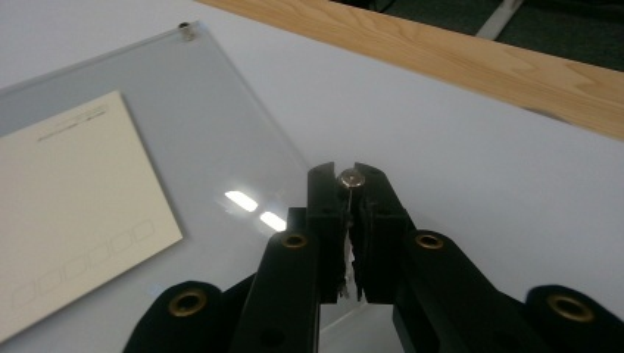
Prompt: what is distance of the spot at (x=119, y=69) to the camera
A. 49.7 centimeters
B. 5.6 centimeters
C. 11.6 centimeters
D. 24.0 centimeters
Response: D

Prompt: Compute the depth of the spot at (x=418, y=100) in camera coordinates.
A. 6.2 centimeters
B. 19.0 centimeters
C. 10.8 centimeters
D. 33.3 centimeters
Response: B

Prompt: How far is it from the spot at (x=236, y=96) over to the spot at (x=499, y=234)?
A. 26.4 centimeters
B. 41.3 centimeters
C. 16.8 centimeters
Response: C

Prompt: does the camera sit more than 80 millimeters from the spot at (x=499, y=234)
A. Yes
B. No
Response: A

